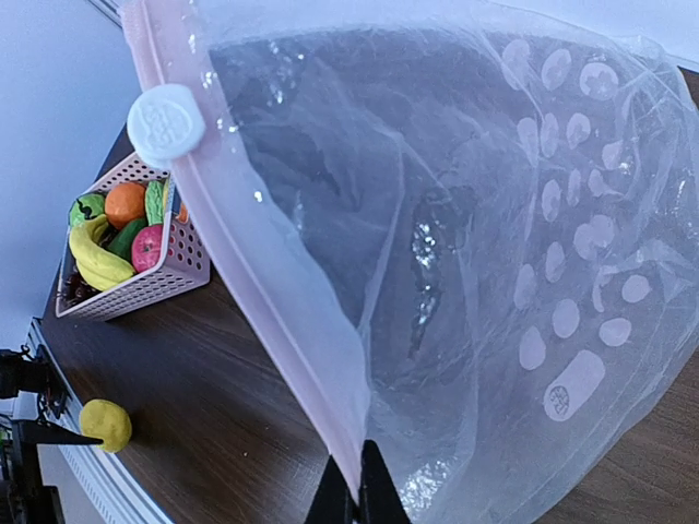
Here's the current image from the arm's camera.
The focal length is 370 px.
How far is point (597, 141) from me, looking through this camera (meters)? 0.281 m
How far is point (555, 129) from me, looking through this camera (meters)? 0.302 m
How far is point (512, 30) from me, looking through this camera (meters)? 0.325 m
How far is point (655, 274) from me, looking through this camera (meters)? 0.233 m
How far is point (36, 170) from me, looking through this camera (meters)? 0.582 m
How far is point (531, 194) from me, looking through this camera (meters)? 0.299 m
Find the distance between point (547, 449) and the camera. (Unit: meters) 0.233 m
